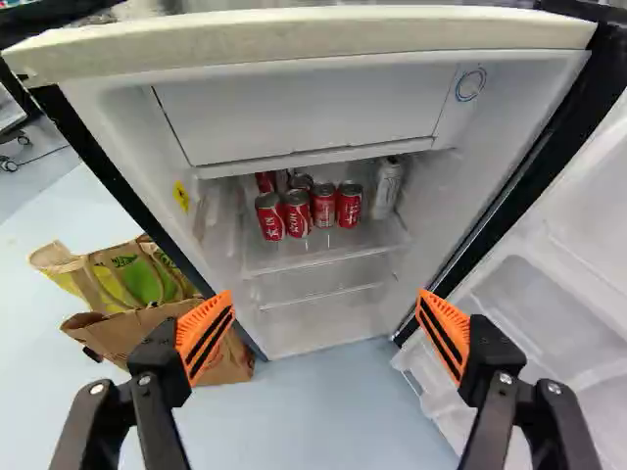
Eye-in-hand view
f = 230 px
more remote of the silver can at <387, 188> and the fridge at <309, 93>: the silver can
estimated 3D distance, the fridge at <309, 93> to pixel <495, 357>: 10.5 inches
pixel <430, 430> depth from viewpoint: 24.3 inches
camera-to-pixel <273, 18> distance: 5.3 inches
